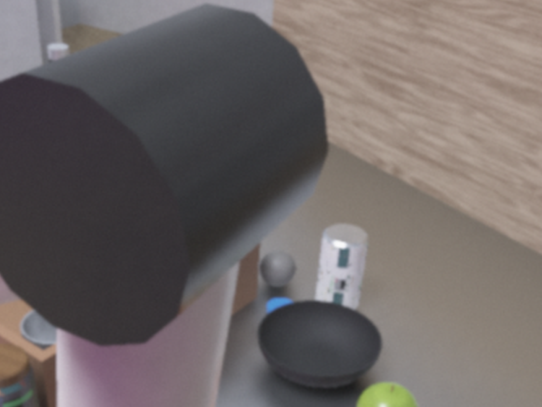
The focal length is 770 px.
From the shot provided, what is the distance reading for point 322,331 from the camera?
1.083 m

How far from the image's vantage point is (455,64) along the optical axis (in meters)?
1.408

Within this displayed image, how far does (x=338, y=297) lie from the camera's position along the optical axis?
112.9cm

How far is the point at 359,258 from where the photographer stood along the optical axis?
1.105 m

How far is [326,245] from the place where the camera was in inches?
43.52

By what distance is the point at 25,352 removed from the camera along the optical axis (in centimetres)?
80.3

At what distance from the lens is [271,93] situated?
299 millimetres

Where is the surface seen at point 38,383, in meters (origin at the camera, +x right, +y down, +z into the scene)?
(-0.265, 0.204, 0.850)

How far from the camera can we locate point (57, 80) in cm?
24.4

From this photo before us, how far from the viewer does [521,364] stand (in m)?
1.065
